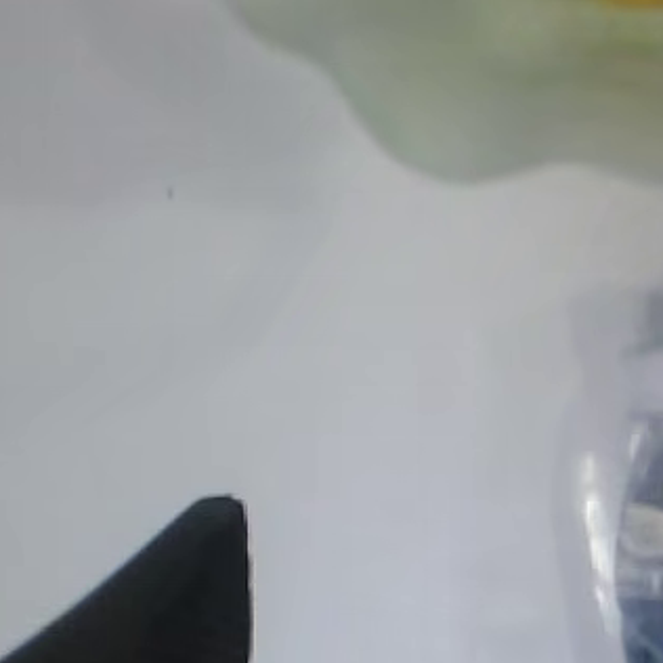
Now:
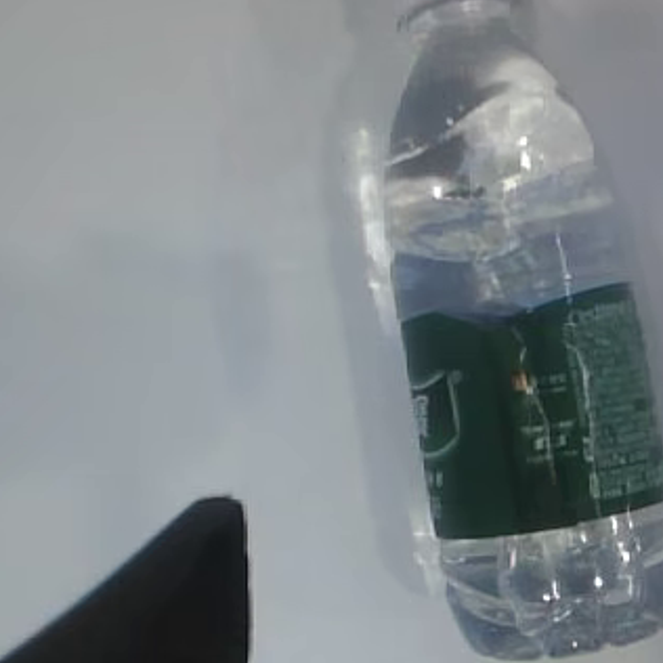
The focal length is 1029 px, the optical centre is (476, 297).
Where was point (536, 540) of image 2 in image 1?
out of view
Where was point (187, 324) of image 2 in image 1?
[441, 616]
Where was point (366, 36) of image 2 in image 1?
[596, 374]
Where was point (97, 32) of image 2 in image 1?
[362, 363]
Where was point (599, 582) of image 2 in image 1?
out of view
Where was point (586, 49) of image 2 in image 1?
out of view
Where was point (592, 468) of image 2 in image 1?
out of view
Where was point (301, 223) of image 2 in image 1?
[537, 537]
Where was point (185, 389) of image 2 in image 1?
out of view
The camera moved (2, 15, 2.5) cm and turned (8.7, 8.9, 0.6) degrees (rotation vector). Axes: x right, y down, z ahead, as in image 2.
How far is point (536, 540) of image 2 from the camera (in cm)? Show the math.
Same point in image 1: out of view, so can't triangulate
Estimated depth ≈ 23.2 cm
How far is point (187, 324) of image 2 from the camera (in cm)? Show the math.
Same point in image 1: (441, 616)
Lens distortion: small
With the camera's turn undone = (441, 616) rotated by (-8.7, -8.9, -0.6) degrees = (276, 806)
Parallax in y = 806 - 324 = 482 px
Pixels from centre = 806 - 297 = 509 px
Depth = (focal length × move down - pixels from centre × move ahead) / parallax = (1029 × 15 - 509 × 2.5) / 482 = (15435 - 1272.5) / 482 = 14162.5 / 482 = 29.4 cm
